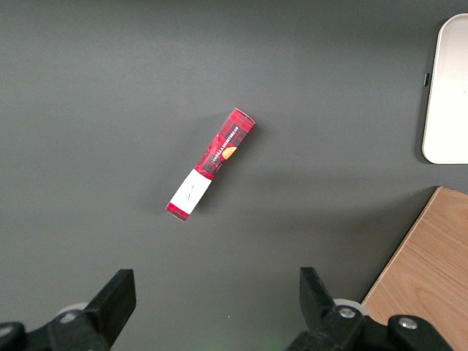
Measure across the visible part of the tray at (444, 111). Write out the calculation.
True size: about 25.5 cm
Edge pixels: (444, 23), (444, 164)
Size in the image = 164 - 23 = 141 px
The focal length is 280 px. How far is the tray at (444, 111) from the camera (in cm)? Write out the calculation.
Depth = focal length * true size / size in the image = 280 * 25.5 / 141 = 50.6 cm
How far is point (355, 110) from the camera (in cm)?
53.2
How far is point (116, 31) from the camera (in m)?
0.494
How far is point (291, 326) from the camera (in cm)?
66.4
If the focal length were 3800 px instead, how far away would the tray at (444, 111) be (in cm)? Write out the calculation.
Depth = focal length * true size / size in the image = 3800 * 25.5 / 141 = 687.2 cm
